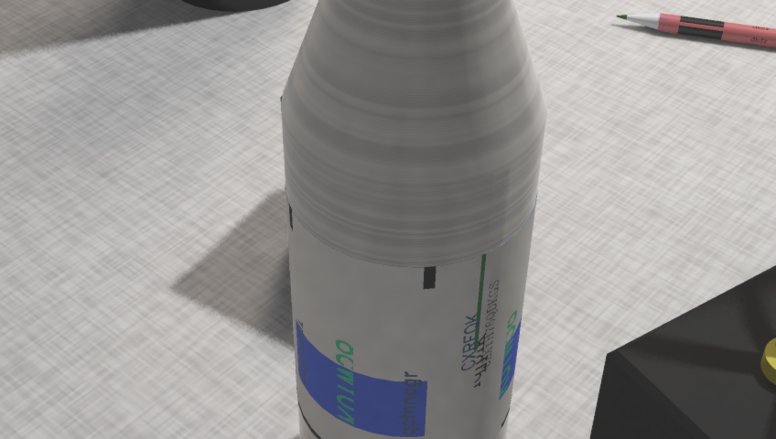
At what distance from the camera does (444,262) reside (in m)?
0.26

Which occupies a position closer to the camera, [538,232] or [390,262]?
[390,262]

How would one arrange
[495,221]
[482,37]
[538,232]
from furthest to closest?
1. [538,232]
2. [495,221]
3. [482,37]

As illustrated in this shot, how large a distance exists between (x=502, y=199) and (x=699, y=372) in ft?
0.31

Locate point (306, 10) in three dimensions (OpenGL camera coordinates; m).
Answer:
(-0.038, 0.098, -0.556)

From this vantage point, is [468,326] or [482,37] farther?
[468,326]

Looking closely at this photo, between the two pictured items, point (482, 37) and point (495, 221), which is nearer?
point (482, 37)

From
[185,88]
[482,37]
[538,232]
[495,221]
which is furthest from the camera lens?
[185,88]

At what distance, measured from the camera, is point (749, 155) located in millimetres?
479

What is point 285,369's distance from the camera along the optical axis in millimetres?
391

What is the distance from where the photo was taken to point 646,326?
408mm

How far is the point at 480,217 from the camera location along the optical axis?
257 mm

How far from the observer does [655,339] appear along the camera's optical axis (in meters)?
0.33

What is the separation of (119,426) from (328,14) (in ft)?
0.59

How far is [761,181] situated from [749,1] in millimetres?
137

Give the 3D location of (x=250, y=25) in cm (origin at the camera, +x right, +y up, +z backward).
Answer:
(-6.3, 8.9, -54.6)

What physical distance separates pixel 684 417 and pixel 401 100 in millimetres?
125

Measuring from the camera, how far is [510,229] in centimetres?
26.7

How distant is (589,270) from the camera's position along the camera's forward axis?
1.405 feet

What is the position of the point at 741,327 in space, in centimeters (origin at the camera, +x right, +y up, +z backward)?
(9.8, -3.0, -33.0)

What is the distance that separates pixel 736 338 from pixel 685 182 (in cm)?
14.8

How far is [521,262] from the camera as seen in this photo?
28.2 centimetres

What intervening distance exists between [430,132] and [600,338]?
0.18 metres
